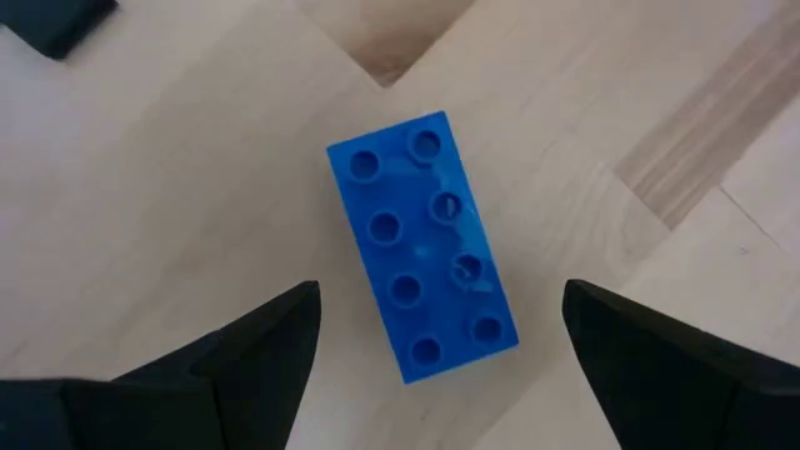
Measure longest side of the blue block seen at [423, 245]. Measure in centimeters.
6.3 centimeters.
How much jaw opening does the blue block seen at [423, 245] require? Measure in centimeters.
3.2 centimeters.
